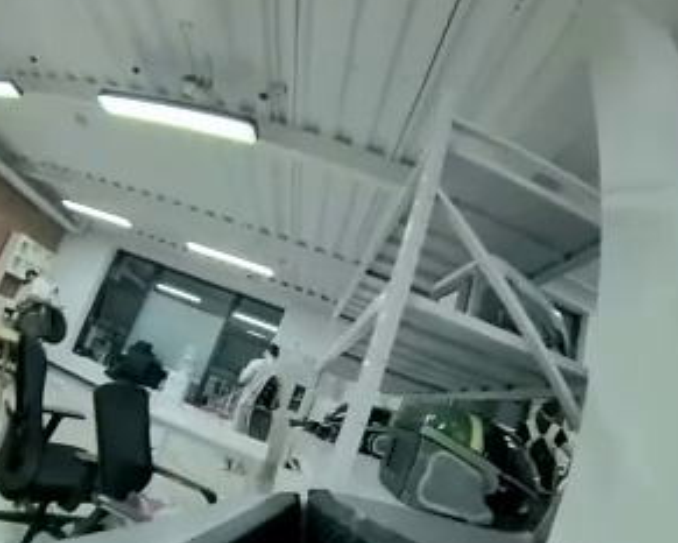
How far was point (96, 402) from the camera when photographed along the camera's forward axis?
3.054ft

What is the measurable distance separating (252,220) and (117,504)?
354.1cm

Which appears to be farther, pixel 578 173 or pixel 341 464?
pixel 578 173

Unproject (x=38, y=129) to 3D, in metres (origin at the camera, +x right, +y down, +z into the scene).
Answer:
(-3.503, -1.831, 3.271)

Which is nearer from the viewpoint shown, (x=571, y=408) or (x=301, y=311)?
(x=571, y=408)

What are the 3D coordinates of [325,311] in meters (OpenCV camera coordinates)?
(-0.195, 0.560, 4.965)

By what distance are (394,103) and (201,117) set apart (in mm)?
1163

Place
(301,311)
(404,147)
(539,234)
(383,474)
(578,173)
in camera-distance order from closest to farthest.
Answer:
1. (383,474)
2. (539,234)
3. (578,173)
4. (404,147)
5. (301,311)

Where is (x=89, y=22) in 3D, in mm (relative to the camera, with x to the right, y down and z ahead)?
(-1633, -1776, 1849)

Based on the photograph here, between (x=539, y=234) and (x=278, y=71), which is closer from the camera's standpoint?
(x=539, y=234)

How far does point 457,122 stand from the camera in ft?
2.72

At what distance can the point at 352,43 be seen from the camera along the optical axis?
1.74 metres

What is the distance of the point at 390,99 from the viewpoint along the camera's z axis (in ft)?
6.59

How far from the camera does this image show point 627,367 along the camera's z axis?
53.8 centimetres

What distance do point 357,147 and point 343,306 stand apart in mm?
1117

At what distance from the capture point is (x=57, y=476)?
1011 millimetres

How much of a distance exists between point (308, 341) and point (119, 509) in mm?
4096

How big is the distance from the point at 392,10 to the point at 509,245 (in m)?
1.25

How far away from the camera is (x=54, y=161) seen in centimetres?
395.9

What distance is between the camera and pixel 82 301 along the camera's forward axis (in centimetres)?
454.7

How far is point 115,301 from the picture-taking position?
15.204 ft

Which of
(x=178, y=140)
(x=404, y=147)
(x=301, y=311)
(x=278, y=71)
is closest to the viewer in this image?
(x=278, y=71)

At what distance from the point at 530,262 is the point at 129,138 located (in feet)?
11.81
